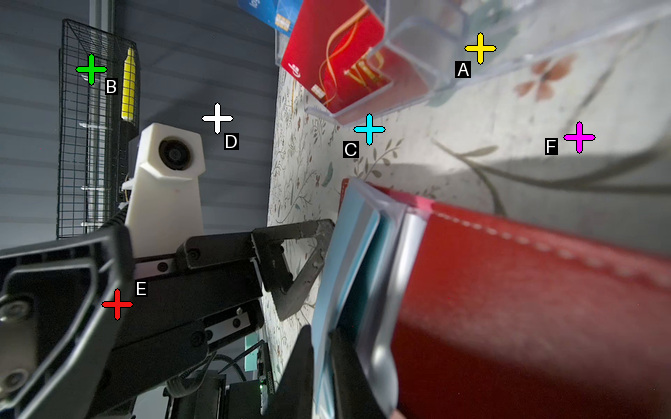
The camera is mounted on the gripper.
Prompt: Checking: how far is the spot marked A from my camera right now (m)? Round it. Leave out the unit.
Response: 0.07

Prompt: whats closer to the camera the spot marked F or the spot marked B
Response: spot marked F

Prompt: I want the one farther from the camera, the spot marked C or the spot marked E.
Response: spot marked C

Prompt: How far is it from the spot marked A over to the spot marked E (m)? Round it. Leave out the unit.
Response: 0.12

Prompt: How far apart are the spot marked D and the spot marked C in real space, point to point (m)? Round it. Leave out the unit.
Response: 0.56

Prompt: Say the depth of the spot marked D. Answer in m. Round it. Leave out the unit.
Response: 0.59

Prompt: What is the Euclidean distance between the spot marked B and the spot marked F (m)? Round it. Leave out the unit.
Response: 0.73

